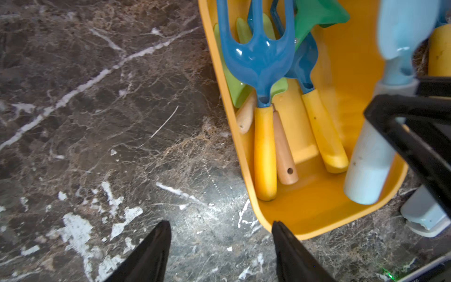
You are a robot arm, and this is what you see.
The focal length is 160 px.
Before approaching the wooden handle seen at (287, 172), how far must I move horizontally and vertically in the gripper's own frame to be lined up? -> The gripper should go 0.075 metres right and 0.022 metres down.
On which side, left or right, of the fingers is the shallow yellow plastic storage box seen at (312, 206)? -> The answer is right.
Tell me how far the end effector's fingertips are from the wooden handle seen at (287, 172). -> I'd put it at 0.111 metres.
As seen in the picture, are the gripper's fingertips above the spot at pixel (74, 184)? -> No.
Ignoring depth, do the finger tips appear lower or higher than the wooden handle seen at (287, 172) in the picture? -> The finger tips are lower in the picture.
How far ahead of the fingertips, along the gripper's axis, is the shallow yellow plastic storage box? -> I'd say 0.057 metres.
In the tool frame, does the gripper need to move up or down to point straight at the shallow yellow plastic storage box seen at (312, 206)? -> Move the gripper down.
